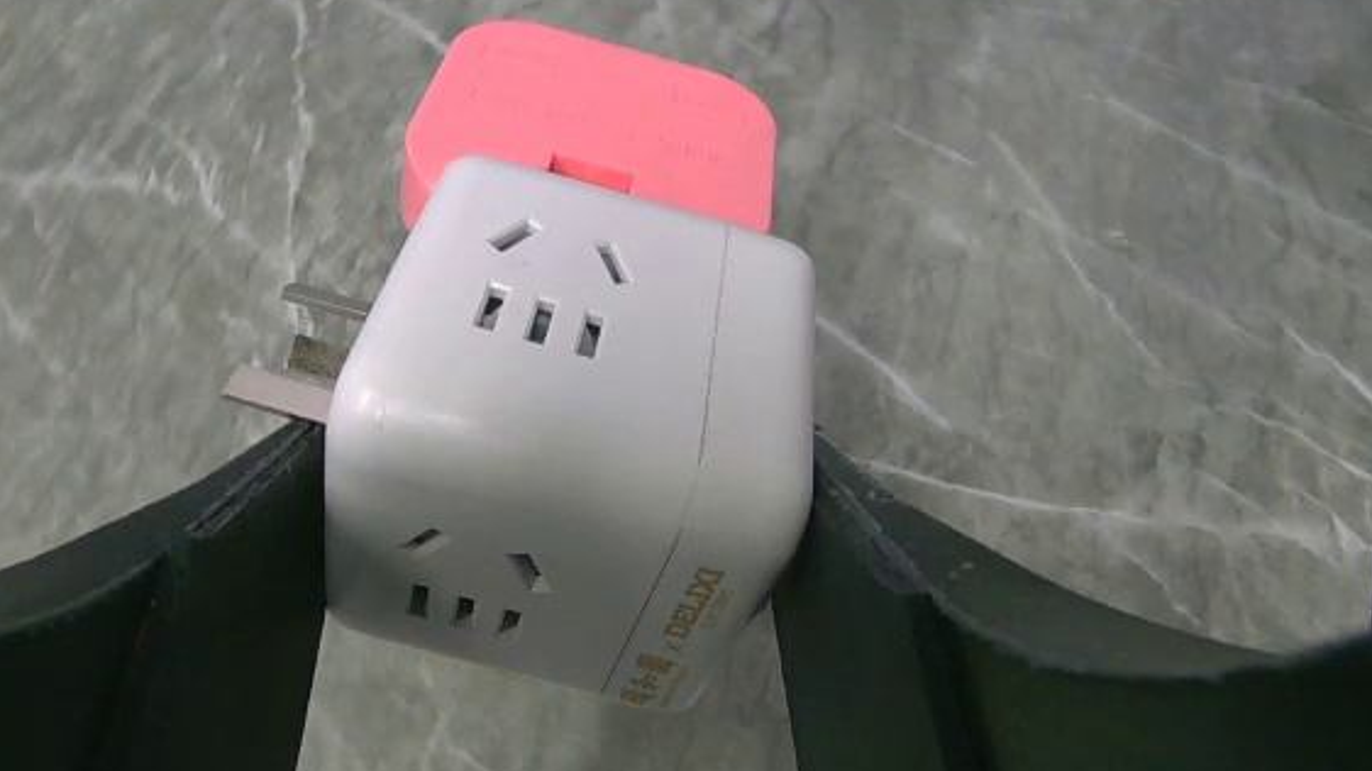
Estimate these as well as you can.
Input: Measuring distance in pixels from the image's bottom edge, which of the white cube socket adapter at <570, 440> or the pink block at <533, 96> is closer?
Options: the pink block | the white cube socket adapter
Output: the white cube socket adapter
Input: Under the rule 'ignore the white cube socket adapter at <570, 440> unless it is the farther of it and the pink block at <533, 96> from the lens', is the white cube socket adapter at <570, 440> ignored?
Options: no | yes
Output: yes
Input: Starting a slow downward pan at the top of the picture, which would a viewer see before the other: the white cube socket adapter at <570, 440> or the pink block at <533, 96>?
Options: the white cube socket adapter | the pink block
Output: the pink block
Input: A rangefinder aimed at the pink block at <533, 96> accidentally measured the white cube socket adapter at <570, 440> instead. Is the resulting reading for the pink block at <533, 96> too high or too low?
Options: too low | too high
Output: too low
